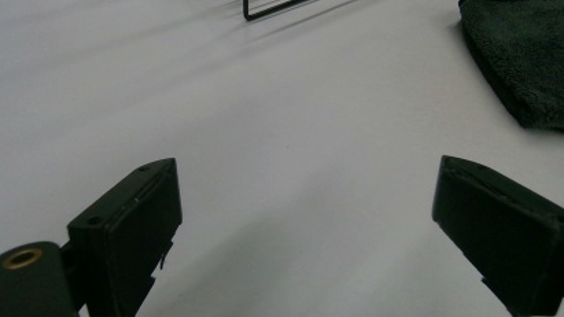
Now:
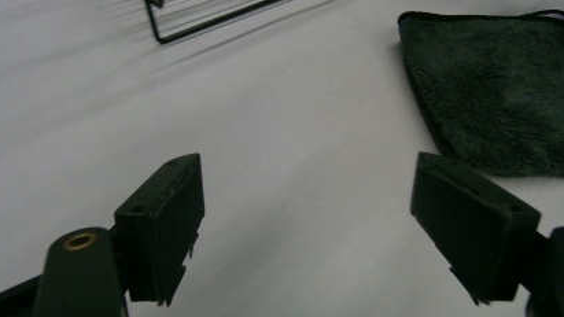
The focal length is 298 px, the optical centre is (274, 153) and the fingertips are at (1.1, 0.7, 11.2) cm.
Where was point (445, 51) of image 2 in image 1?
[508, 26]
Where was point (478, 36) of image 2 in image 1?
[538, 13]
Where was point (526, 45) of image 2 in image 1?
out of view
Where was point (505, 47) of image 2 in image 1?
out of view
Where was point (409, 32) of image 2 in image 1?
[473, 10]
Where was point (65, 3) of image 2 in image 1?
out of view
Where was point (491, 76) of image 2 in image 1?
[556, 46]
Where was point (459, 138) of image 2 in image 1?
[535, 96]
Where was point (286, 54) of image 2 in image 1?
[359, 30]
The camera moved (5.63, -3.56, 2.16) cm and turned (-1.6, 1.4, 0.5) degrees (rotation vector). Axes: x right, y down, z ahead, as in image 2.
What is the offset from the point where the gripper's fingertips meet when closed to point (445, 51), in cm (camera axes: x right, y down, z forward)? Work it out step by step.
Same point in image 1: (508, 26)
Lens distortion: small
Without the rotation = (508, 26) rotated by (1.6, -1.4, -0.5) degrees = (498, 17)
Disparity in x = 498 - 445 = 53 px
Pixels from centre = 498 - 274 = 224 px
Depth = (focal length · move right - pixels from centre · move ahead) / disparity = (298 · 5.63 - 224 · 2.16) / 53 = (1677.74 - 483.84) / 53 = 1193.9 / 53 = 22.5 cm
Right of the camera = (x - centre x) · depth / focal length = (445 - 274) · 22.5 / 298 = 12.9 cm
Down from the camera = (y - centre y) · depth / focal length = (51 - 153) · 22.5 / 298 = -7.7 cm
Offset = (right, down, depth) - fingertips = (12.9, -7.7, 22.5) - (1.1, 0.7, 11.2) = (11.8, -8.4, 11.3) cm
Would closing now pinch that exact spot? no
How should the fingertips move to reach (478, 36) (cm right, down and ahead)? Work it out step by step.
Same point in image 1: (538, 13)
Lens distortion: small
Without the rotation = (538, 13) rotated by (1.6, -1.4, -0.5) degrees = (527, 4)
Disparity in x = 527 - 478 = 49 px
Pixels from centre = 527 - 274 = 253 px
Depth = (focal length · move right - pixels from centre · move ahead) / disparity = (298 · 5.63 - 253 · 2.16) / 49 = (1677.74 - 546.48) / 49 = 1131.26 / 49 = 23.1 cm
Right of the camera ≈ 16.0 cm
Down from the camera ≈ -9.2 cm
Offset = (right, down, depth) - fingertips = (16.0, -9.2, 23.1) - (1.1, 0.7, 11.2) = (14.9, -9.9, 11.9) cm
Would closing now pinch that exact spot? no
